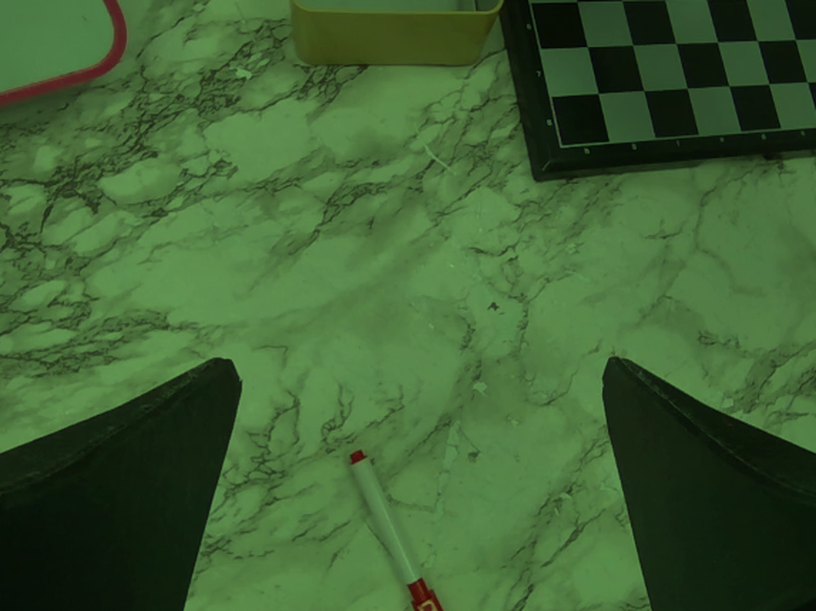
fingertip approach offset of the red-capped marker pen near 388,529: 2.9 cm.
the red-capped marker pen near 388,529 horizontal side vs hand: Left.
